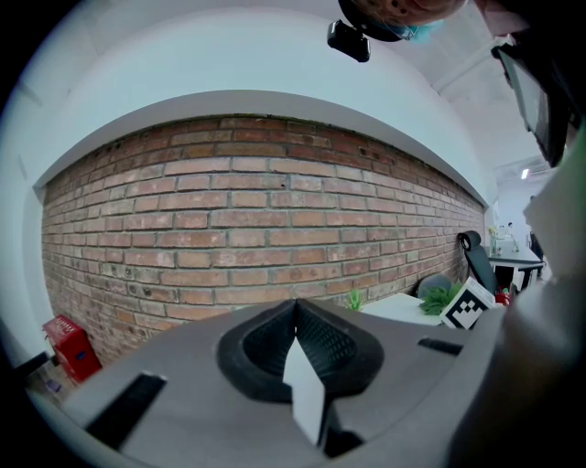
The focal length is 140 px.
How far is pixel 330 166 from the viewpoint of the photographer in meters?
0.456

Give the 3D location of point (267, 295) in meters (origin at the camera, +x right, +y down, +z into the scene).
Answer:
(-0.075, 0.191, 0.395)

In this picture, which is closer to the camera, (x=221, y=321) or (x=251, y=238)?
(x=221, y=321)

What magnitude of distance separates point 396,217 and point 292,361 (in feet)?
2.102

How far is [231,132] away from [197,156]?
0.139 meters

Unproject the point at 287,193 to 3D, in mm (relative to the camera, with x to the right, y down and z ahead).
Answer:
(-14, -125, 421)

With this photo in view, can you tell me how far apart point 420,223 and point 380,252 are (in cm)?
34.5

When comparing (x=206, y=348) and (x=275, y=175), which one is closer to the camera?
(x=206, y=348)

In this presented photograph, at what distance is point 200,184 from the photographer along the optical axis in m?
0.365

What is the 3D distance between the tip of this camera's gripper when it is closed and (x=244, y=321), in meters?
0.056

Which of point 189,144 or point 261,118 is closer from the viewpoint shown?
point 189,144

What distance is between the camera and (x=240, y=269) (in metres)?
0.384

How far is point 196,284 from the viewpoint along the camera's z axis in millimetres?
351

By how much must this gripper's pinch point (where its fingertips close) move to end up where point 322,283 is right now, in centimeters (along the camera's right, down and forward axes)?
(9.1, 11.4, 32.3)

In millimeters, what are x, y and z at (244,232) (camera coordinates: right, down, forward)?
(-139, -1, 390)

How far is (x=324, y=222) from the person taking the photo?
1.448 ft

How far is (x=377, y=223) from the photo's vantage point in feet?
1.608

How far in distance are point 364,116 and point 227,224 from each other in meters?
0.568

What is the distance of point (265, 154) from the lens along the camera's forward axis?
40.9 centimetres

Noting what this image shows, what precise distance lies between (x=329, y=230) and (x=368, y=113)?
1.408 ft

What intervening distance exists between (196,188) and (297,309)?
0.443 metres

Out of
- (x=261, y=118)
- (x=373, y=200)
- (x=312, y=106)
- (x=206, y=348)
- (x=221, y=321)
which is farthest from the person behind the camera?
(x=373, y=200)

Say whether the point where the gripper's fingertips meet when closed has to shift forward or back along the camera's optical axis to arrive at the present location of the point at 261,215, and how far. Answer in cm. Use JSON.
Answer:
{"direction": "forward", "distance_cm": 29.0}

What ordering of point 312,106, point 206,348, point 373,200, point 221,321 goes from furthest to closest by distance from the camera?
point 373,200 > point 312,106 > point 221,321 > point 206,348

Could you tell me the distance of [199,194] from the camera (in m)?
0.363

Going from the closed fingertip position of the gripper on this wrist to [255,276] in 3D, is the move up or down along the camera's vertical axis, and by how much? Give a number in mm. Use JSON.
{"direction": "down", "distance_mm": 75}

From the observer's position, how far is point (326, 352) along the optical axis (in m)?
0.062
